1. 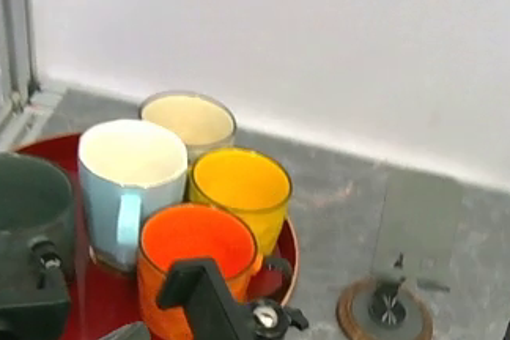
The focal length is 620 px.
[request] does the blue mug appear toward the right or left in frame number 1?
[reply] left
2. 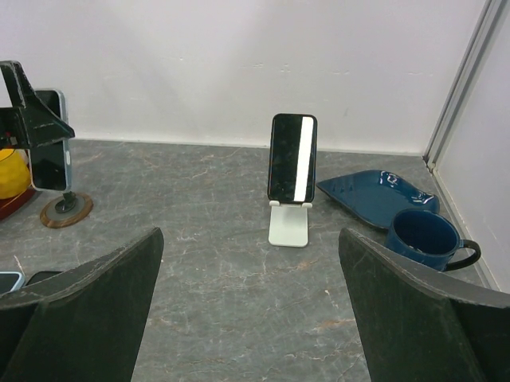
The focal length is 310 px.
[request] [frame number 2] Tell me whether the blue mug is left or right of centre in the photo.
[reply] right
